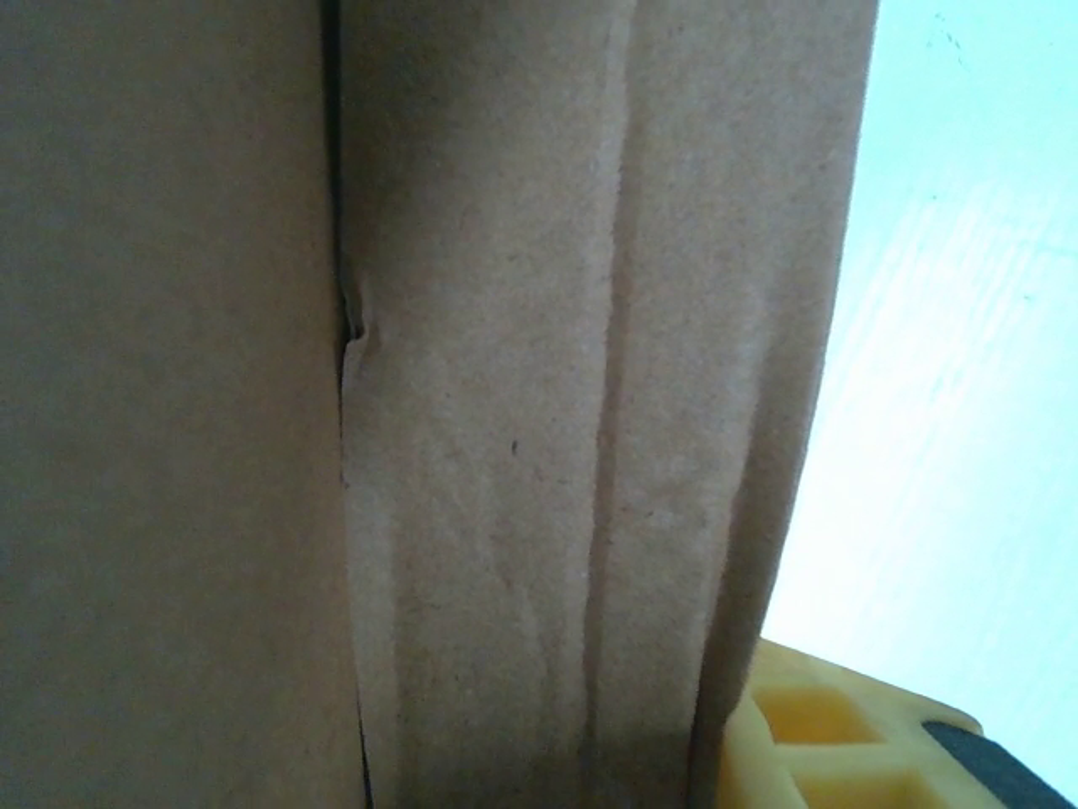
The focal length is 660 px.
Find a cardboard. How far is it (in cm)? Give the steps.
Position in the image: (597, 192)
Endpoints: (344, 403), (812, 403)
Size in pixels = 812 - 344 = 468 px
True size ≈ 4.5 cm
Depth = focal length * true size / size in pixels = 660 * 4.5 / 468 = 6.3 cm
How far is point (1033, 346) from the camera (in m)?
0.15
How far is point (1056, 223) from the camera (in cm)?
14.6
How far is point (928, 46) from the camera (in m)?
0.14
